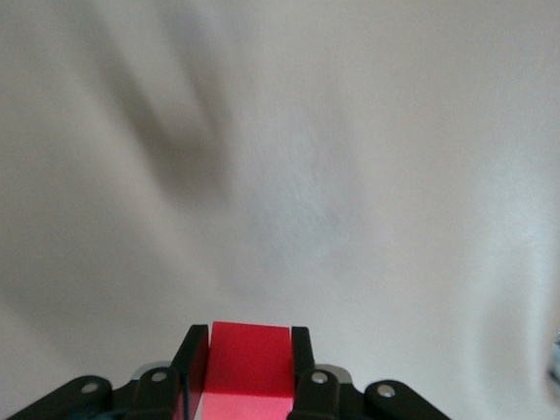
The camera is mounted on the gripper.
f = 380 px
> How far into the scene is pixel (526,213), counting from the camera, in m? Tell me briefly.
The depth of pixel (526,213) is 0.251 m.
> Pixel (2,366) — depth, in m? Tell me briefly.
The camera sees pixel (2,366) at a depth of 0.266 m.
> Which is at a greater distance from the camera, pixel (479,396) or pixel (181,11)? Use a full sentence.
Of the two, pixel (479,396) and pixel (181,11), the farther is pixel (479,396).
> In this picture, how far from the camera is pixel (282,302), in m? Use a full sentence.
The estimated depth of pixel (282,302) from the camera is 0.263 m.
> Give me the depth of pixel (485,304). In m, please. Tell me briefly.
Judging by eye, pixel (485,304) is 0.293 m from the camera.
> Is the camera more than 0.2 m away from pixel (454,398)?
Yes
